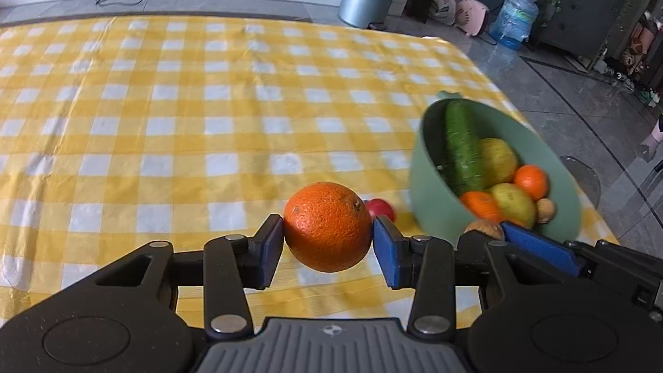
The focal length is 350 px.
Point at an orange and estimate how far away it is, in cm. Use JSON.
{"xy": [325, 219], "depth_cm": 13.7}
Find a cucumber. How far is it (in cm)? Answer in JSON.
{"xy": [465, 169], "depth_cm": 31.0}
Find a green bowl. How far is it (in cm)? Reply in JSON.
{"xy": [439, 211], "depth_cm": 26.7}
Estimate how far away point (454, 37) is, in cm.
202.2
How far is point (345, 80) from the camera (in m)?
0.482
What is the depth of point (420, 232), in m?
0.317
